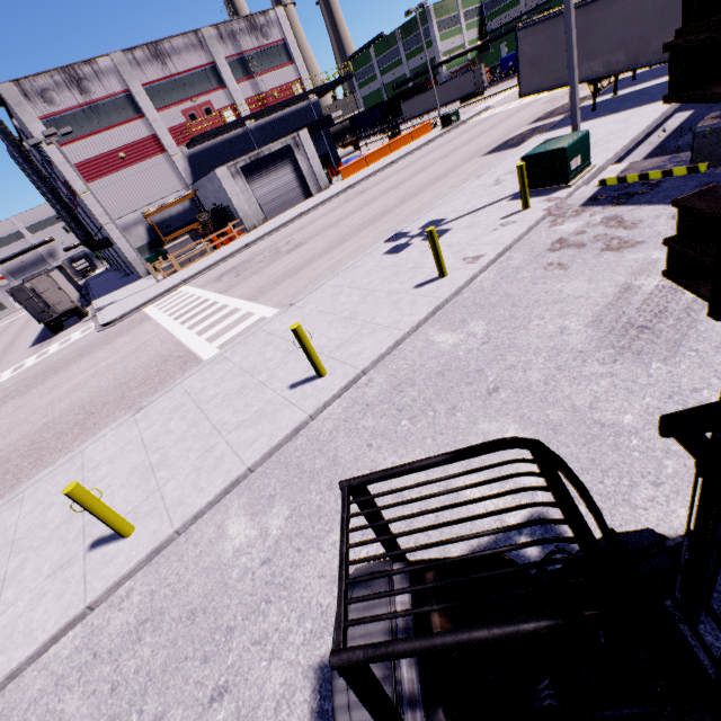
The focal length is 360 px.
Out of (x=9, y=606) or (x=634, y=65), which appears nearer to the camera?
(x=9, y=606)

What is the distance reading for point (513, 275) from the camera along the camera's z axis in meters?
7.73

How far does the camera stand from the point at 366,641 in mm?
2273

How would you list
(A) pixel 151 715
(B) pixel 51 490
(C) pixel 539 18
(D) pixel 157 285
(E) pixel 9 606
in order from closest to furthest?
(A) pixel 151 715 → (E) pixel 9 606 → (B) pixel 51 490 → (C) pixel 539 18 → (D) pixel 157 285

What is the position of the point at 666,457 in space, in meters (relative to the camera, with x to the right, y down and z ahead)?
(3.09, 0.98, 3.64)

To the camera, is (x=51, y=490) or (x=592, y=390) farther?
(x=51, y=490)

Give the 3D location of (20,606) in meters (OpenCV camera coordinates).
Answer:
(-4.96, 3.59, 5.26)

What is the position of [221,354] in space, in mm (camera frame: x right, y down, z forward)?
(-3917, -174, 10148)

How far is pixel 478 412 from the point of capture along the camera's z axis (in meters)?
5.05

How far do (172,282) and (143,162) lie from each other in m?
14.7

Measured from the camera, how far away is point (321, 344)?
829 centimetres

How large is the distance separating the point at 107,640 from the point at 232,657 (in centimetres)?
197

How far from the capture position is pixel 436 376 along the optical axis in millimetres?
6023

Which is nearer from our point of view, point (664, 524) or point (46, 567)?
point (664, 524)

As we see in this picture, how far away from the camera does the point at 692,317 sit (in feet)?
16.2

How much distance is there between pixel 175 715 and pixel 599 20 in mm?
23477

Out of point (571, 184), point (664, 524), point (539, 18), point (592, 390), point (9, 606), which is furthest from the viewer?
point (539, 18)

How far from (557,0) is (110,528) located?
95504 millimetres

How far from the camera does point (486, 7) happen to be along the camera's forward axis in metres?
71.2

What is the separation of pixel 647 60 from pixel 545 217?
11557mm

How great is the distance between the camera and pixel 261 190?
29.7 m

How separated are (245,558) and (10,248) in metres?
101

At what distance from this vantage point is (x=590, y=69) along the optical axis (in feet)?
51.5
